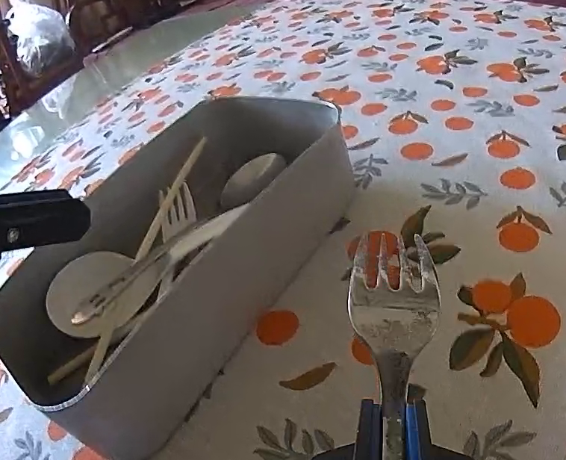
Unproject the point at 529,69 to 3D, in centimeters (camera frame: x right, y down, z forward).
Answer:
(20.7, -15.2, 35.0)

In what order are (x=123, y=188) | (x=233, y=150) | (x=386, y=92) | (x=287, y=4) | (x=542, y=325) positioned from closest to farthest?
(x=542, y=325)
(x=123, y=188)
(x=233, y=150)
(x=386, y=92)
(x=287, y=4)

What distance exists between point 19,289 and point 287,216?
0.517 ft

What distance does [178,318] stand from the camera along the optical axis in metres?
0.18

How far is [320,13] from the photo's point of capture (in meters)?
0.63

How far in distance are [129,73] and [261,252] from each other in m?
0.59

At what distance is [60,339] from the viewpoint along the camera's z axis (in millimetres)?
246

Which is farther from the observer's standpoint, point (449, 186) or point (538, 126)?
point (538, 126)

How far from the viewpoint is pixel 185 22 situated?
2.886ft

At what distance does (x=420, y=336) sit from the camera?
0.13m

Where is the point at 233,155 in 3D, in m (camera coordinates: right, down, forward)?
(-0.036, -0.053, 0.324)

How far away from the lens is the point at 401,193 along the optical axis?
0.26 metres

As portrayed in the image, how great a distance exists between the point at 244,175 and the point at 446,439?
0.652 ft

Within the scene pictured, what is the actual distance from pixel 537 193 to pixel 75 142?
501 mm

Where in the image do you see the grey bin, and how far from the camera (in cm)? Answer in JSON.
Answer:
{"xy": [275, 237], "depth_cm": 21.3}

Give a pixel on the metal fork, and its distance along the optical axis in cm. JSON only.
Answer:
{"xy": [391, 322], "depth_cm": 13.5}

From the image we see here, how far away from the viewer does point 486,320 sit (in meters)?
0.18

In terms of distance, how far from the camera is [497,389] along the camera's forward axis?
6.10 inches

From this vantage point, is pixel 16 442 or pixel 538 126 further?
pixel 538 126
